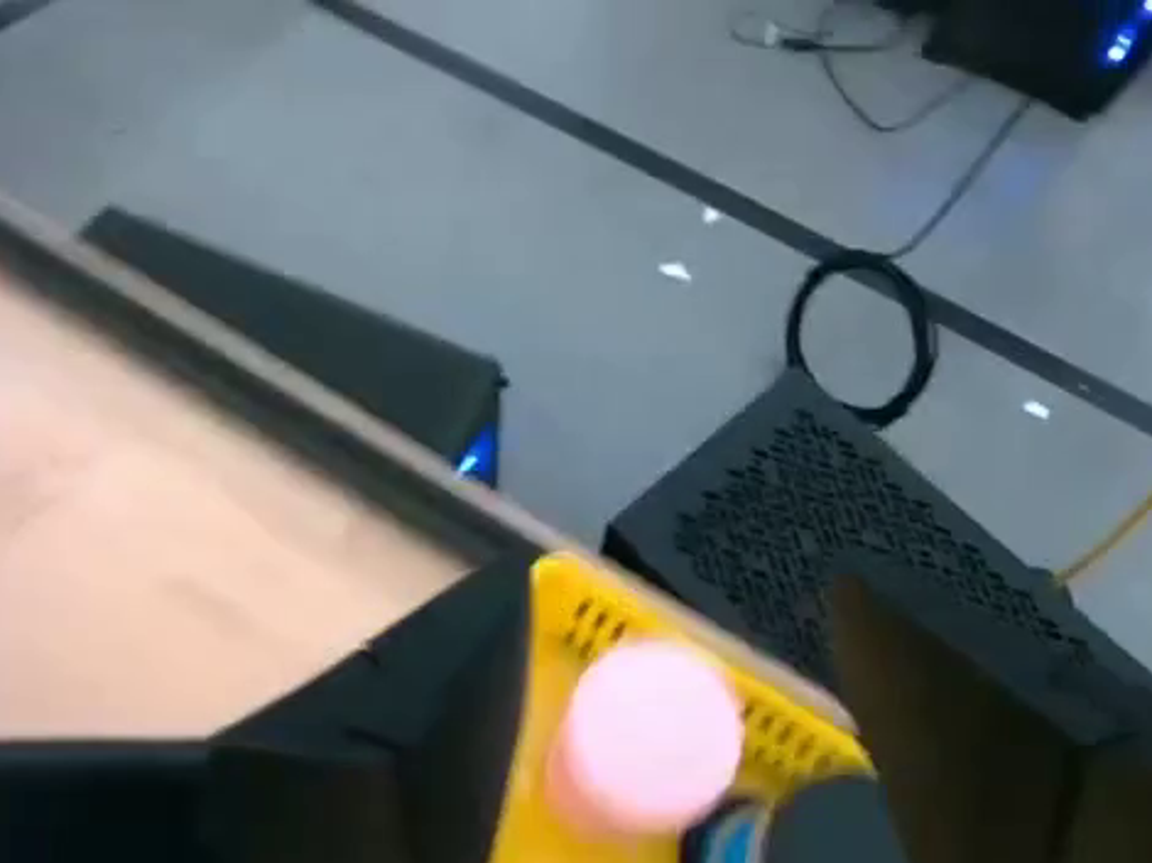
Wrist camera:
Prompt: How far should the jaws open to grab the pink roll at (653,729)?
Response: approximately 4.4 cm

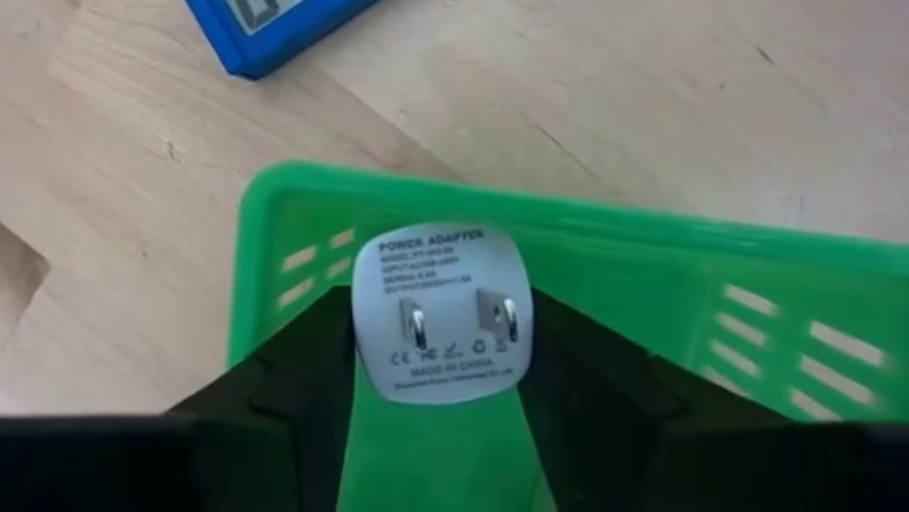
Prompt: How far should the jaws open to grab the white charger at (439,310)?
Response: approximately 3.0 cm

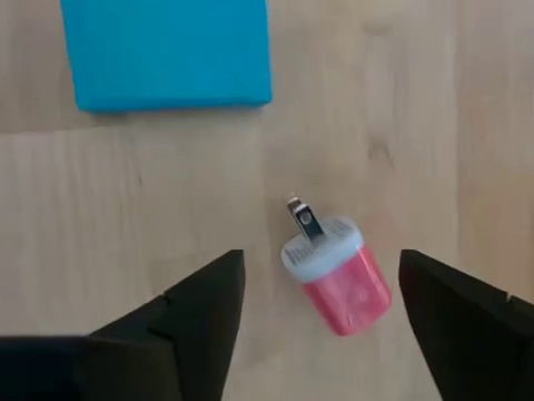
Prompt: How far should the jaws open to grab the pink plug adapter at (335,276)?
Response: approximately 2.7 cm

